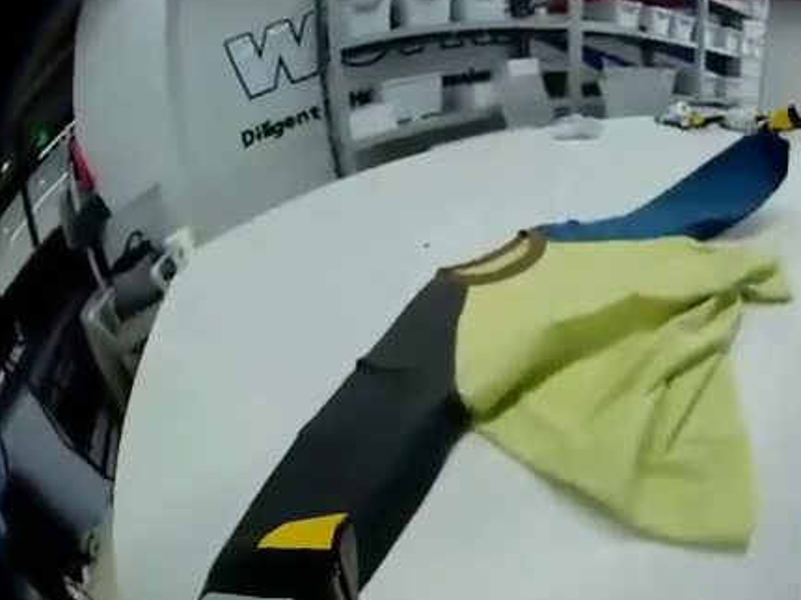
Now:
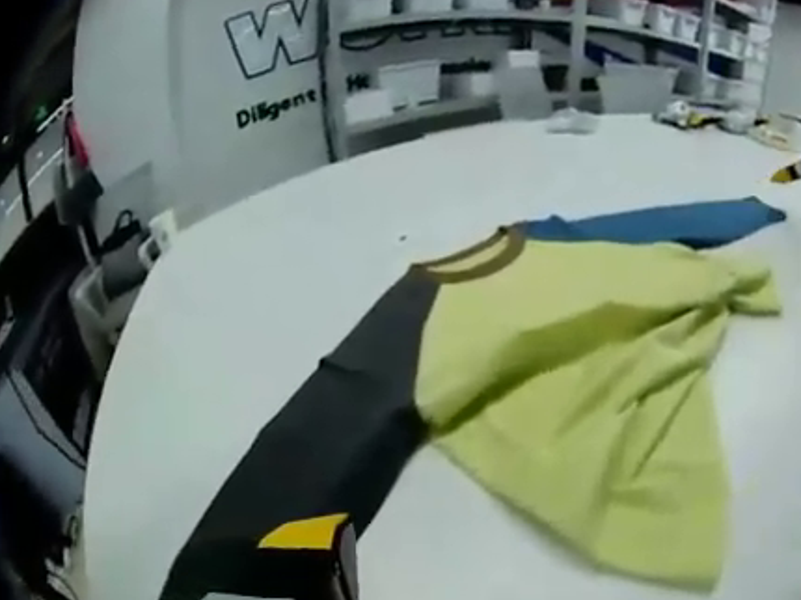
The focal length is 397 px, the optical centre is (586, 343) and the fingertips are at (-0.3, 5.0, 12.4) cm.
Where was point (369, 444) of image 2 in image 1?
[414, 436]
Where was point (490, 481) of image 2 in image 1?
[533, 461]
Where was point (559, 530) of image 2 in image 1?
[602, 500]
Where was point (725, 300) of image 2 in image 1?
[738, 289]
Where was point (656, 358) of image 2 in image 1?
[679, 344]
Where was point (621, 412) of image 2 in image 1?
[650, 393]
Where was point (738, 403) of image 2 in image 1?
[757, 382]
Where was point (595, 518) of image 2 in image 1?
[633, 489]
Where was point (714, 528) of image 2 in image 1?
[742, 494]
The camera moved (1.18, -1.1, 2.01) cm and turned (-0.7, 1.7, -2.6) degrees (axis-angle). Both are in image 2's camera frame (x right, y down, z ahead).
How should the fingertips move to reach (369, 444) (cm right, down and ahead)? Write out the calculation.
Same point in image 1: (414, 436)
Lens distortion: too large to triangulate
Depth by eye ≈ 20.9 cm
Right of the camera ≈ -13.1 cm
Down from the camera ≈ 6.1 cm
From the fingertips = (right, down, depth) − fingertips = (-13.1, 6.1, 20.9) − (-0.3, 5.0, 12.4) = (-12.8, 1.1, 8.5) cm
Between the fingers? no
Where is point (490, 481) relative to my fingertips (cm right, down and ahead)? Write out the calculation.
Same point in image 1: (533, 461)
Lens distortion: too large to triangulate
Depth by eye ≈ 21.0 cm
Right of the camera ≈ -5.4 cm
Down from the camera ≈ 7.8 cm
From the fingertips = (right, down, depth) − fingertips = (-5.4, 7.8, 21.0) − (-0.3, 5.0, 12.4) = (-5.1, 2.8, 8.6) cm
Between the fingers? no
